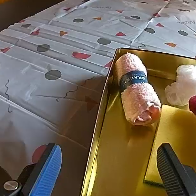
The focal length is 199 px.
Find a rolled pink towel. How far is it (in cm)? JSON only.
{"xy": [139, 94], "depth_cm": 25.4}
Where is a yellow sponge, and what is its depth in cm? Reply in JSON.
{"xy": [181, 136], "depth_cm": 22.4}
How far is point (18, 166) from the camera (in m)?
0.225
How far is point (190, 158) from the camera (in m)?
0.205
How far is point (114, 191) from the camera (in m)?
0.203
